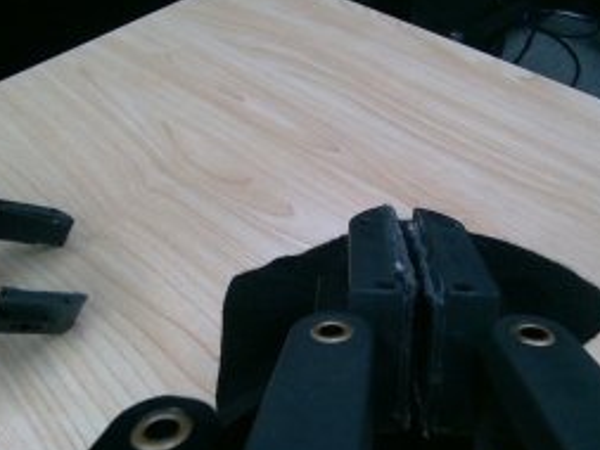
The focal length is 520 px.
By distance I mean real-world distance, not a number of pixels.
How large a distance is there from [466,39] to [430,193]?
130.5cm

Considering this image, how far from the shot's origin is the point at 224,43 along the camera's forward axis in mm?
475

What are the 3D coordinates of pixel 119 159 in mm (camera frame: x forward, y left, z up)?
(380, 125, 46)

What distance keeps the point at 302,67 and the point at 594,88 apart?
1285 millimetres

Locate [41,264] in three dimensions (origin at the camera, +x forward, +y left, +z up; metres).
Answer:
(0.322, 0.151, -0.023)

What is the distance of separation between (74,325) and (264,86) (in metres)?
0.233

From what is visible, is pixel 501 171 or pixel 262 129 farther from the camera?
pixel 262 129

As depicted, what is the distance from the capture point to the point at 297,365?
2.57 inches

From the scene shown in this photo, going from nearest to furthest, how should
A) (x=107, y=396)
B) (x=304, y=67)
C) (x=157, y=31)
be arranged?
(x=107, y=396) → (x=304, y=67) → (x=157, y=31)

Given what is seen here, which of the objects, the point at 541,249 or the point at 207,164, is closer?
the point at 541,249

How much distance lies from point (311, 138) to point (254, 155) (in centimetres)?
4.3

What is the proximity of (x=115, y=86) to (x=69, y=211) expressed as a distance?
14.2 cm

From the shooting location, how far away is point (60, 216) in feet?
1.036

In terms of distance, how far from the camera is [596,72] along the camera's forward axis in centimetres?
144.3

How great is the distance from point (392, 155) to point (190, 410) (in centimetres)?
31.1

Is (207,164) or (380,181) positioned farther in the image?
(207,164)

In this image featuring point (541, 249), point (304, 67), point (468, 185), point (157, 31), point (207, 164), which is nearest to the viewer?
point (541, 249)

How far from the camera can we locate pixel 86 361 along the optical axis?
27.3cm

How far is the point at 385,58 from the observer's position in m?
0.437

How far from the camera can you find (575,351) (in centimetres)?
6.3

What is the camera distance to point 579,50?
152.5 cm

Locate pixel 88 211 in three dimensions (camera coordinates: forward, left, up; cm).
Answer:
(34.7, 13.4, 0.8)

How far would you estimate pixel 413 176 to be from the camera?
33.9 cm
